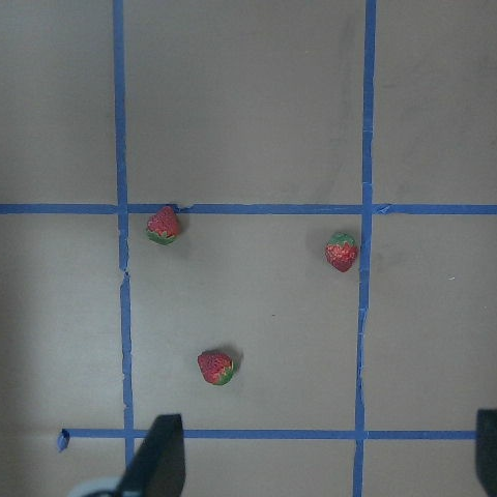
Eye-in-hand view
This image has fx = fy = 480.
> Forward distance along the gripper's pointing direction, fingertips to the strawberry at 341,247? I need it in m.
0.297 m.
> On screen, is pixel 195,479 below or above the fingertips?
Below.
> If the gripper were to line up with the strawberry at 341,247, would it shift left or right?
Right.
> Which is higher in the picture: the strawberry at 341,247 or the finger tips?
The strawberry at 341,247.
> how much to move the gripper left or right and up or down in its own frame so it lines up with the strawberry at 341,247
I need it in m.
0.032 m to the right / 0.029 m up.
